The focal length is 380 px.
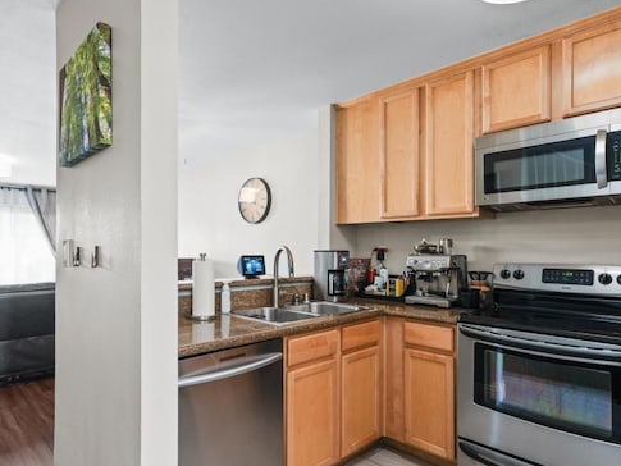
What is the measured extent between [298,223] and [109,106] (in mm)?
2607

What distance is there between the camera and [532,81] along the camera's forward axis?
2.27 m

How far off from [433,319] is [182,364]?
1.40m

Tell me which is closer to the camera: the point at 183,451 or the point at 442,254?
the point at 183,451

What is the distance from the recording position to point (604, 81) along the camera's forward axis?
2069 mm

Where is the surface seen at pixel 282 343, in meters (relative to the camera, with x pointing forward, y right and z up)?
(1.77, -0.14, -0.52)

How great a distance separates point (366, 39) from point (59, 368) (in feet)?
7.56

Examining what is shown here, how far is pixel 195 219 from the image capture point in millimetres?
5125

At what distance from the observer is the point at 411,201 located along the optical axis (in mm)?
2705

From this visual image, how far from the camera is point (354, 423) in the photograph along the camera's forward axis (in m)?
2.16

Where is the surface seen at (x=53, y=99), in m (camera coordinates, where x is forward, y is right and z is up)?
(2.75, -1.93, 1.00)

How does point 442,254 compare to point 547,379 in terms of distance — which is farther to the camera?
point 442,254

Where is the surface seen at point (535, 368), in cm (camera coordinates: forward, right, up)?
(184, 102, -62)

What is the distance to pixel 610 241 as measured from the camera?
2227 mm

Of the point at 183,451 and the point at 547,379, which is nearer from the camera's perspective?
the point at 183,451

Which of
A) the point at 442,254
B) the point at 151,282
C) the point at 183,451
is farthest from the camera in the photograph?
the point at 442,254

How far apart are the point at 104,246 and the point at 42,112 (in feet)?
7.80

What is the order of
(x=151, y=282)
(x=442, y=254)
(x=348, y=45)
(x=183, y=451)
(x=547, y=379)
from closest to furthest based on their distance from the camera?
(x=151, y=282)
(x=183, y=451)
(x=547, y=379)
(x=348, y=45)
(x=442, y=254)

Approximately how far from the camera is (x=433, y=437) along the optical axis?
2.18 metres

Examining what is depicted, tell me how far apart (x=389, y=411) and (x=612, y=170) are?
172 cm

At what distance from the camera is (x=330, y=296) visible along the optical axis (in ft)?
8.98

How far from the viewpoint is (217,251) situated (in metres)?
4.74

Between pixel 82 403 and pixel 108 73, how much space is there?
4.23ft
